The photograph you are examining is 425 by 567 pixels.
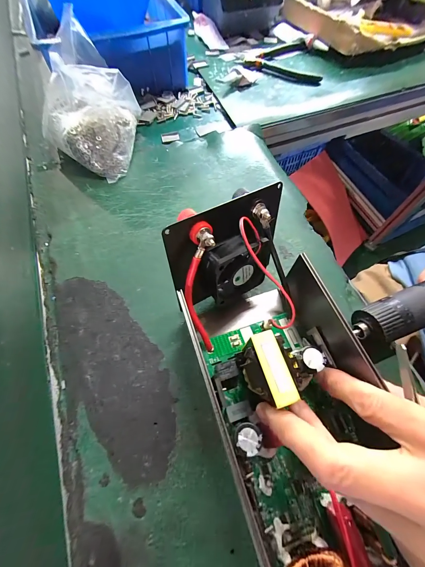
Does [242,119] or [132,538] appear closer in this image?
[132,538]

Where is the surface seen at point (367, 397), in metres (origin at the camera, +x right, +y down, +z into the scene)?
(0.085, 0.062, 0.136)

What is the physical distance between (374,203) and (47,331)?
1292 millimetres

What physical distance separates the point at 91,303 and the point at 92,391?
7.6cm

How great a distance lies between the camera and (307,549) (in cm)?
15.0

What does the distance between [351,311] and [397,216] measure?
0.97 meters

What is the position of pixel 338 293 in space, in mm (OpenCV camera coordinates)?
(123, 10, 240)

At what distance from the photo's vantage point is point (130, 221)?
271mm

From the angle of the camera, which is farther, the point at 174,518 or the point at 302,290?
the point at 302,290

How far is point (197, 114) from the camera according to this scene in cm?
35.9

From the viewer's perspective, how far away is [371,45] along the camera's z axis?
37.8 cm

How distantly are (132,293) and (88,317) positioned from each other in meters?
0.04

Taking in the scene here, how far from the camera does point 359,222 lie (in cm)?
109.0

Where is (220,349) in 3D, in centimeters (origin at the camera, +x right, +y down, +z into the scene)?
(0.6, 5.4, 20.4)

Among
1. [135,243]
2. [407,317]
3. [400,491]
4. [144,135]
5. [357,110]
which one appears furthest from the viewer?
[357,110]

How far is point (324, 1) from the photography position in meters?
0.42

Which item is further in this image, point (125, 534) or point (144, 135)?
point (144, 135)

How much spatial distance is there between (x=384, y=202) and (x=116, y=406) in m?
1.31

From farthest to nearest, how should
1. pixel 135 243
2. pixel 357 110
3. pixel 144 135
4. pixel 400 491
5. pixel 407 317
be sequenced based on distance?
1. pixel 357 110
2. pixel 144 135
3. pixel 135 243
4. pixel 407 317
5. pixel 400 491

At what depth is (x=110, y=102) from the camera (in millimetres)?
275

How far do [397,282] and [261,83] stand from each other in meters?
0.37

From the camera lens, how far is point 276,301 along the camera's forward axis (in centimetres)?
23.1

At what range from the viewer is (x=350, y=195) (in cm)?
107.8
